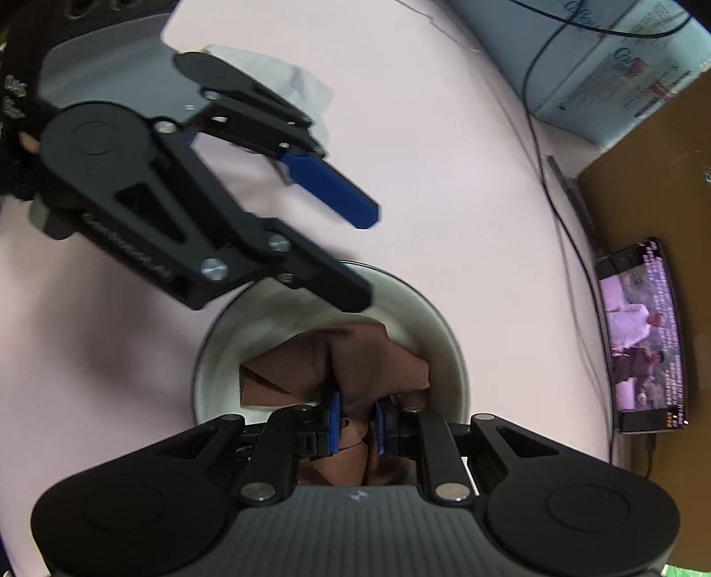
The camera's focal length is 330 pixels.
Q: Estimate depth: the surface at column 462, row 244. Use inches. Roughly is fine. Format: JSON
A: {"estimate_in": 9}
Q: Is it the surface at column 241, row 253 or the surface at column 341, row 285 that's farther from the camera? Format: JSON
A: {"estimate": "surface at column 341, row 285"}
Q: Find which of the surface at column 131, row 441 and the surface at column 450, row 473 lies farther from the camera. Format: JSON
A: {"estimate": "surface at column 131, row 441"}
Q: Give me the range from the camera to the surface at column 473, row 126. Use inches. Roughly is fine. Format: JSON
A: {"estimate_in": 11}
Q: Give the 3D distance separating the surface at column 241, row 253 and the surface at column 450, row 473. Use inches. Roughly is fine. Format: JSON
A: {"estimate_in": 3}
